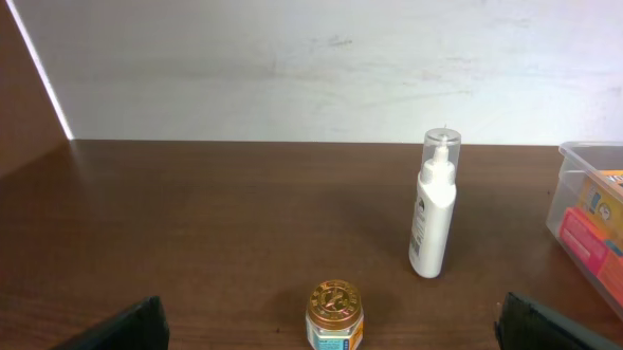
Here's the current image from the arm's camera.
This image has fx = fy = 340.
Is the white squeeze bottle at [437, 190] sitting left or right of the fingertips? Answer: Right, judging by the image.
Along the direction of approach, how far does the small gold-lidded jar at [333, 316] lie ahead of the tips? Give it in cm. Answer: About 11.2cm.
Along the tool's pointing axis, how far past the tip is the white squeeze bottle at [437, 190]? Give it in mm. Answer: Around 196mm to go.
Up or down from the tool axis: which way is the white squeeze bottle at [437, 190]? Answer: The gripper should go down.
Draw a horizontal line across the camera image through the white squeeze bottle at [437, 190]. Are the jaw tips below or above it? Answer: In the camera image, the jaw tips are below the white squeeze bottle at [437, 190].
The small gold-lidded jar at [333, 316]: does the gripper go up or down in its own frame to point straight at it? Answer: Move the gripper down.
